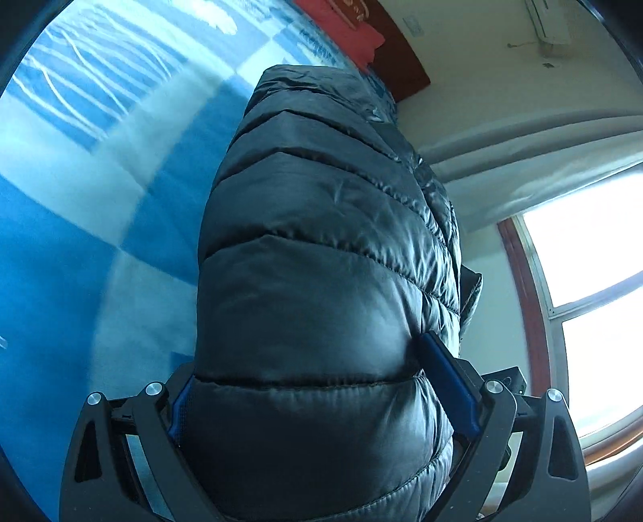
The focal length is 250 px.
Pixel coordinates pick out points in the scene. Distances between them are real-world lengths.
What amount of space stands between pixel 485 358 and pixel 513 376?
530mm

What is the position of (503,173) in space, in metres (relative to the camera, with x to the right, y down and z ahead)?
(0.611, -0.332, 0.633)

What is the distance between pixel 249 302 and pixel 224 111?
0.19m

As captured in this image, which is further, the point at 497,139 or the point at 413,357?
the point at 497,139

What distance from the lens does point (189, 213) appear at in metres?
0.14

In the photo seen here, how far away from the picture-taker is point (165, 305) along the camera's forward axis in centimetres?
11.1

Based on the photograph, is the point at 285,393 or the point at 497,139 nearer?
the point at 285,393

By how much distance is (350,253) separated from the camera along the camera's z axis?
89 mm

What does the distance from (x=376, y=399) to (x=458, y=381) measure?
0.100 ft

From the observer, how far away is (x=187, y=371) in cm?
7.7

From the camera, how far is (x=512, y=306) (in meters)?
0.63

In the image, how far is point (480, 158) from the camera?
0.74m

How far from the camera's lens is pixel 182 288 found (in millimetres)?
123

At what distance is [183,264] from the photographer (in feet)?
0.41

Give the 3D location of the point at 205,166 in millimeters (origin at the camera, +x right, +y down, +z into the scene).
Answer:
(-86, -74, 149)

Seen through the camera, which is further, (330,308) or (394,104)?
(394,104)

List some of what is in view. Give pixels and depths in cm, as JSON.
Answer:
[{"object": "jacket", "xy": [322, 257], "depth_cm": 8.4}]

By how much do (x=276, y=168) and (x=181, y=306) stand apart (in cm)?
9.0
